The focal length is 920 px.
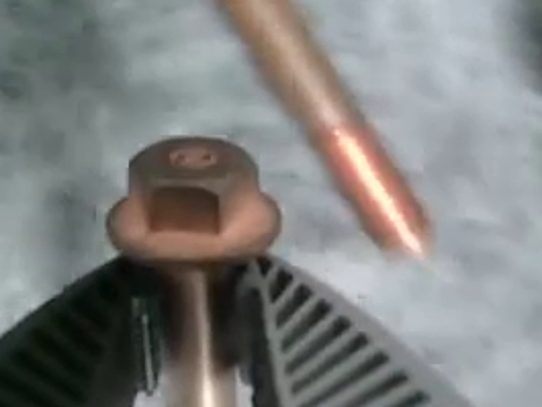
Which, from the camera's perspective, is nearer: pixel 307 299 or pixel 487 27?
pixel 307 299

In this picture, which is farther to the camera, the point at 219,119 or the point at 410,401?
the point at 219,119

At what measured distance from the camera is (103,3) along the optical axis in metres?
0.146

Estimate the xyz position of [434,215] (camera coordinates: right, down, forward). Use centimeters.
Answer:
(2.8, 0.2, 16.0)

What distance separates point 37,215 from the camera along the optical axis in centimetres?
15.5

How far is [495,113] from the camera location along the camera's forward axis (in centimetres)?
15.6

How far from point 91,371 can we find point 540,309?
9.1cm

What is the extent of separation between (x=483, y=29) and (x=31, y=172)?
78 millimetres

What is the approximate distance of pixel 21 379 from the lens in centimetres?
10.1

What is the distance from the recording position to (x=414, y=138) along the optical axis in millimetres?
156

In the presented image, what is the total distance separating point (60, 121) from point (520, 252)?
8.2 centimetres

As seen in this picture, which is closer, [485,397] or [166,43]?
[166,43]

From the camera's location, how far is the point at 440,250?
162 mm

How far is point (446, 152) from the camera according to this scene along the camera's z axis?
0.157 meters

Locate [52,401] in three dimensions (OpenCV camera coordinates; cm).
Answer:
(-2.3, 2.1, 10.0)

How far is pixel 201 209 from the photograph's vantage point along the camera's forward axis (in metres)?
0.112

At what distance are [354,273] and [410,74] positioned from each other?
3.6 centimetres

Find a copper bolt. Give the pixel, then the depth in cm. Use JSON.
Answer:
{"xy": [195, 205], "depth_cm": 11.2}
